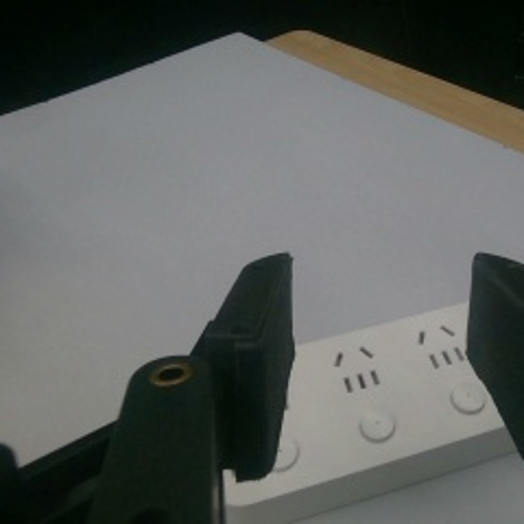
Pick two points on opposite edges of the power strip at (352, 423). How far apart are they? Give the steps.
Actual size ~ 7.1 cm
Edge pixels: (326, 340), (374, 494)
Size in the image = sqrt((374 - 326)**2 + (494 - 340)**2) = 161 px
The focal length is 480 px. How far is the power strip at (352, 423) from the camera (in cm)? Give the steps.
Distance from the camera = focal length * actual size / size in the image = 480 * 7.1 / 161 = 21.2 cm
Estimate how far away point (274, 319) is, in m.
0.08
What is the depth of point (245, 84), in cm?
51.5
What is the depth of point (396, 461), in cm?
19.1
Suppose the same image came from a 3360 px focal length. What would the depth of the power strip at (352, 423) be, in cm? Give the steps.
Distance from the camera = focal length * actual size / size in the image = 3360 * 7.1 / 161 = 148.2 cm
